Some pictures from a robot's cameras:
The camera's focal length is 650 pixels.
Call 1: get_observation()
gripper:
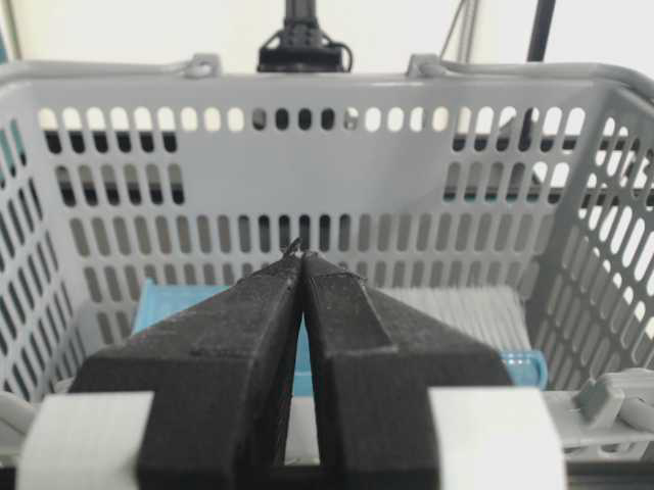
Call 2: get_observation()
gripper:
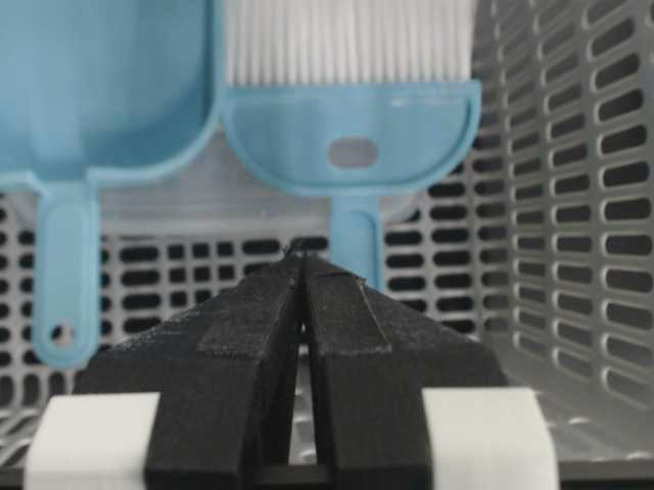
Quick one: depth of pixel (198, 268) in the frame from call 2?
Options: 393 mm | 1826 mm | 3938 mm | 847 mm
393 mm

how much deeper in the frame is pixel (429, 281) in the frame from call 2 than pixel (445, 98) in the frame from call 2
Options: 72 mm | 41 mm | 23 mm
72 mm

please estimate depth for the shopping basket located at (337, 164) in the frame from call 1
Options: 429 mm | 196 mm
429 mm

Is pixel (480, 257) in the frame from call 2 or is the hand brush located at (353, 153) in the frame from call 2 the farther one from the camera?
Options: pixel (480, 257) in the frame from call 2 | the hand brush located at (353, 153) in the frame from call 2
pixel (480, 257) in the frame from call 2

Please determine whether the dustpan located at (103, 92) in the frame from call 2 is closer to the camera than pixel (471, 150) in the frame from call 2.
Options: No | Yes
Yes

